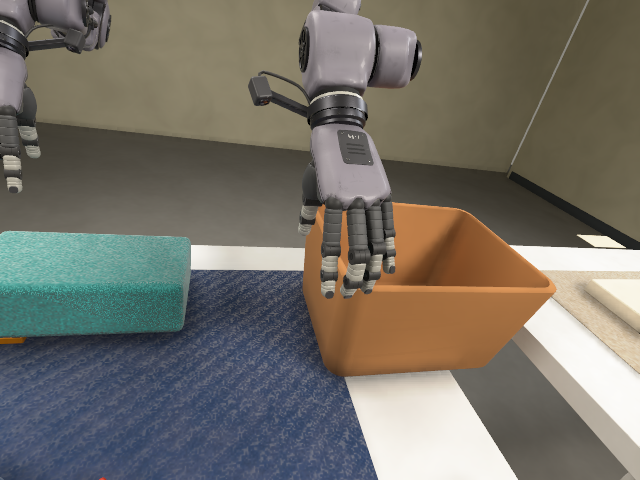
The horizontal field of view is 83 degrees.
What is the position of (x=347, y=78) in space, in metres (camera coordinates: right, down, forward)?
(0.028, -0.164, 0.364)

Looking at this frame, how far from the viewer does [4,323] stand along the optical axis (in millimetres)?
491

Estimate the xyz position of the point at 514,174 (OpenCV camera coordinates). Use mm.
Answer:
(2442, -822, 4508)

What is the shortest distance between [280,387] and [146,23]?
3.606 metres

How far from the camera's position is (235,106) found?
11.873ft

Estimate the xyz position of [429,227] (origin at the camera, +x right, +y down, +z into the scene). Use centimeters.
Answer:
(23.4, -2.7, 76.7)

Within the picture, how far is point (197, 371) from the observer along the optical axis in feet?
1.766

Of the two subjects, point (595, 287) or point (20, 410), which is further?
point (595, 287)

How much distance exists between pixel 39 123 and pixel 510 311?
4.122 m

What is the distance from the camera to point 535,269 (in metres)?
0.597

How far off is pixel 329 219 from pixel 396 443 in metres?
0.360

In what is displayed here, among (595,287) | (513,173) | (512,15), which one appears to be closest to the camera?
(595,287)

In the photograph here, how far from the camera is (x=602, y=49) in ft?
11.594

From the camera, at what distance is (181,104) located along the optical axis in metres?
3.498

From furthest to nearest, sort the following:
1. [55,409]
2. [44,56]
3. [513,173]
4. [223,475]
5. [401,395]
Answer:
1. [513,173]
2. [44,56]
3. [401,395]
4. [55,409]
5. [223,475]

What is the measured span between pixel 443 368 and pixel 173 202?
7.429 feet

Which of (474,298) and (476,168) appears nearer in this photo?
(474,298)

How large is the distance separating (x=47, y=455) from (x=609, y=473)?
69.07 inches

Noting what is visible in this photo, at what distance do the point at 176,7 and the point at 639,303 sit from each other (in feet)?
12.101

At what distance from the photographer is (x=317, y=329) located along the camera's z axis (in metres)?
0.620

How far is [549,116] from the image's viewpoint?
4072 millimetres

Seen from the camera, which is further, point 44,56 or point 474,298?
point 44,56

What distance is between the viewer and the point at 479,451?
51.4cm
